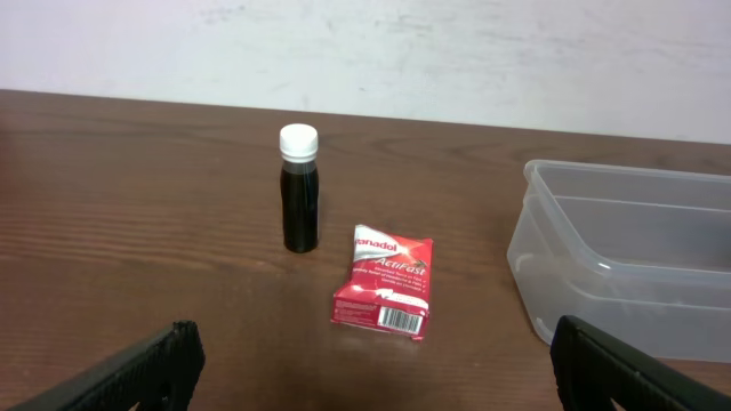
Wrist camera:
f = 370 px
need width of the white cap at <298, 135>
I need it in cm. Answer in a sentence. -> The white cap at <298, 135> has a width of 2.8 cm.
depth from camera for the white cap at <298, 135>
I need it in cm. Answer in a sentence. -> From the lens, the white cap at <298, 135> is about 28.9 cm away.
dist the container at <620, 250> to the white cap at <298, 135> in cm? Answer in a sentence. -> The estimated distance from the white cap at <298, 135> to the container at <620, 250> is 33.5 cm.
